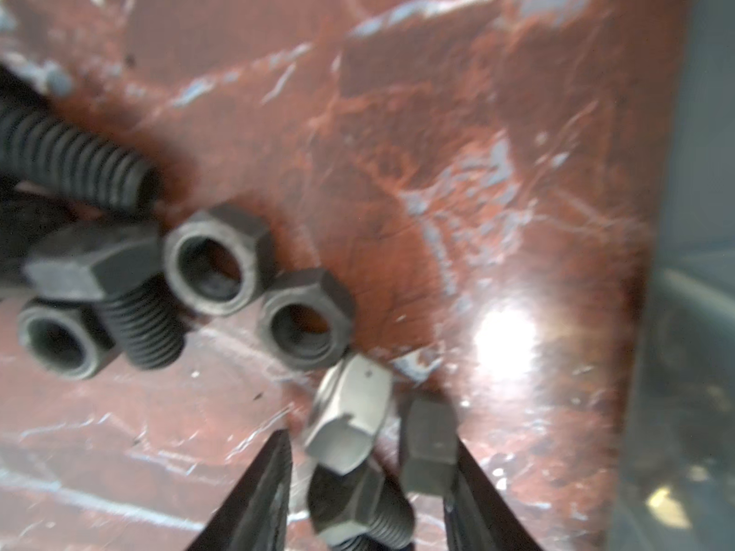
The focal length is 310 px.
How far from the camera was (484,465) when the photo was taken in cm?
9.8

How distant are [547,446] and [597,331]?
3.8cm

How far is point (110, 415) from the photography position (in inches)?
4.08

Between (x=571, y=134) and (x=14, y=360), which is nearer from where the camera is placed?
(x=571, y=134)

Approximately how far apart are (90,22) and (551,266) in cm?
10.7

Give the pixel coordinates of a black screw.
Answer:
(359, 505)

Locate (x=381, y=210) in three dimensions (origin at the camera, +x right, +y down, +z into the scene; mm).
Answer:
(3, -14, 70)

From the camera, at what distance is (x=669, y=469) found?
7.0 centimetres

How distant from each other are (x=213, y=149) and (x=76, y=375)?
6.8 cm

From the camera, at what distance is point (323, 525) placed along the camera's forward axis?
0.085 m

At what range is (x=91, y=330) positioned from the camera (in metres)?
0.078

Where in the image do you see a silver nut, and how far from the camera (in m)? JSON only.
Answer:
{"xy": [352, 414], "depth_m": 0.064}

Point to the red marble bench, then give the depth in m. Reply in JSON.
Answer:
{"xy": [478, 191], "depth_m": 0.066}

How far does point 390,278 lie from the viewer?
76 mm

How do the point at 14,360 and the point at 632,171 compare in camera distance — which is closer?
the point at 632,171

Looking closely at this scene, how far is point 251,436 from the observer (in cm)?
10.2

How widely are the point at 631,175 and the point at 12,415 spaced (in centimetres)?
19.4

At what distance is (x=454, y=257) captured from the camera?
0.073 meters

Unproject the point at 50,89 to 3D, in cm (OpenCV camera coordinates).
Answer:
(-6.8, -3.7, 6.6)
